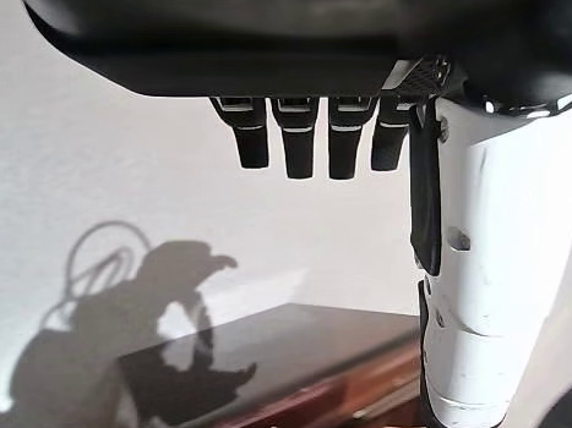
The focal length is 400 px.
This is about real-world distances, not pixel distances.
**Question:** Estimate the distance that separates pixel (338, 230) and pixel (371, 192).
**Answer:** 11.5 cm.

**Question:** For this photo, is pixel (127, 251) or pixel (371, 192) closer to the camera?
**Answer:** Pixel (127, 251).

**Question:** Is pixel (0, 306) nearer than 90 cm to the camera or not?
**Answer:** Yep.

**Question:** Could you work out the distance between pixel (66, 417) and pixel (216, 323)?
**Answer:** 20.3 cm.

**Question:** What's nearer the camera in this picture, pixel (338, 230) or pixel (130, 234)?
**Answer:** Pixel (130, 234).

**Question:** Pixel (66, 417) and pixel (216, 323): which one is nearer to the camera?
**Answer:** Pixel (66, 417).

